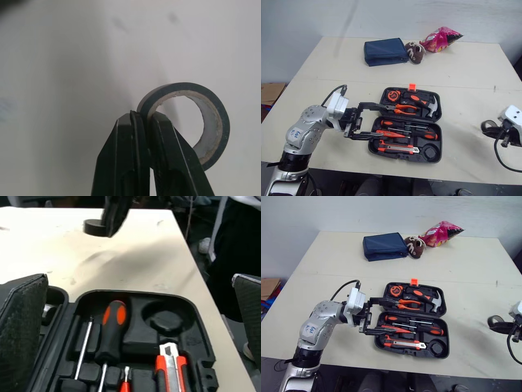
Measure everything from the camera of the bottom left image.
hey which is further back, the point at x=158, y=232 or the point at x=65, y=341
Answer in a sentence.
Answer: The point at x=158, y=232 is the farther one.
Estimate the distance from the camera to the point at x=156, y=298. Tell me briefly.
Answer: Roughly 0.309 meters from the viewpoint.
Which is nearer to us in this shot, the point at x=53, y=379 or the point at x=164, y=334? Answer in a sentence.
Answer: The closer one is the point at x=53, y=379.
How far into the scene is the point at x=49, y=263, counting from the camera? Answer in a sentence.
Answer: I'd say 0.443 meters.
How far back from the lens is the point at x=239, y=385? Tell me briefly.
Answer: Approximately 0.262 meters.
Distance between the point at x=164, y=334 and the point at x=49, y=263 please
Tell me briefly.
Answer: Roughly 0.255 meters.
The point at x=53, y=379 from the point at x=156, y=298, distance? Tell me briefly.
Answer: Close to 0.150 meters.
